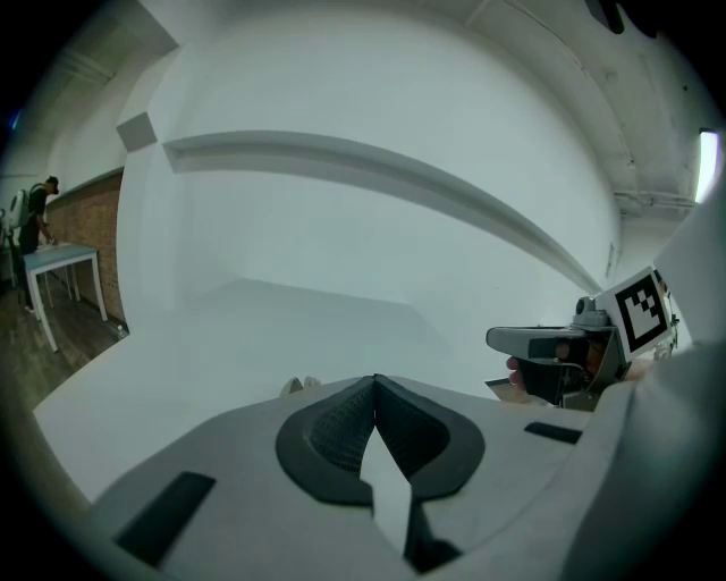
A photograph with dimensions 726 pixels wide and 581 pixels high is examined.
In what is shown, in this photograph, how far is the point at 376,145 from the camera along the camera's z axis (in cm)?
62.9

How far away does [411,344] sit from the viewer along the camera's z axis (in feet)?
1.924

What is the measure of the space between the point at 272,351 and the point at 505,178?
138.0 cm

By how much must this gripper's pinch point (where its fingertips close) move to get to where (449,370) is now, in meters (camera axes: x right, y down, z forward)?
(0.236, 0.190, 0.355)

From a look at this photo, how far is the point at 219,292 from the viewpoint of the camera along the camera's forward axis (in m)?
0.616

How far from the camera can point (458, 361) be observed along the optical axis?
0.522 m

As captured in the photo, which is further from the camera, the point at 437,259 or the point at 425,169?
the point at 437,259

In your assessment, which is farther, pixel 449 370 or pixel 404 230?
pixel 404 230

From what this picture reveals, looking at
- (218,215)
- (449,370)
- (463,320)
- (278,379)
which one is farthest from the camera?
(463,320)

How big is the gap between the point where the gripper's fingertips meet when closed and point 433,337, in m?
0.637

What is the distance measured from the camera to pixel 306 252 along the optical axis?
0.873 metres

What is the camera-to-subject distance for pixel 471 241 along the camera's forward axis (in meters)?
0.989

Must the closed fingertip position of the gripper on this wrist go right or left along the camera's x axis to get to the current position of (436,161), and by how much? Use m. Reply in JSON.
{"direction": "right", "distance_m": 0.315}

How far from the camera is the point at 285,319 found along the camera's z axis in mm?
568

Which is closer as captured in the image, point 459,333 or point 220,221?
point 220,221

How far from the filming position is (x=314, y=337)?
508 mm

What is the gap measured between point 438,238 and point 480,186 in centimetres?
37.8

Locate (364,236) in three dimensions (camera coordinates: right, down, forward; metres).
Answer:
(-0.023, -0.288, 0.894)

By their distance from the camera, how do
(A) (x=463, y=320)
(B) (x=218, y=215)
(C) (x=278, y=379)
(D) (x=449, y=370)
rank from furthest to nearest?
(A) (x=463, y=320) → (B) (x=218, y=215) → (D) (x=449, y=370) → (C) (x=278, y=379)

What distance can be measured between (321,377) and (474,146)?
122.7cm

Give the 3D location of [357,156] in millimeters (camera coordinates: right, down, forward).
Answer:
(-57, -686, 744)

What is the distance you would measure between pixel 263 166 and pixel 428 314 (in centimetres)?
130.8

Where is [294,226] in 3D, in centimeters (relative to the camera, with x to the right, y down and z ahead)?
(-38.9, -33.4, 82.4)

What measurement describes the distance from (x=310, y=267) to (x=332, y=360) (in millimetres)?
610

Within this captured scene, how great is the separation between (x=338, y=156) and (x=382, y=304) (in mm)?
837

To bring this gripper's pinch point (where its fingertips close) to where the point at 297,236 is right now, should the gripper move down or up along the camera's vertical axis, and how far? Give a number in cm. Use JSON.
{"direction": "up", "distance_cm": 33.6}

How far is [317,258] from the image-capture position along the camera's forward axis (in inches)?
35.07
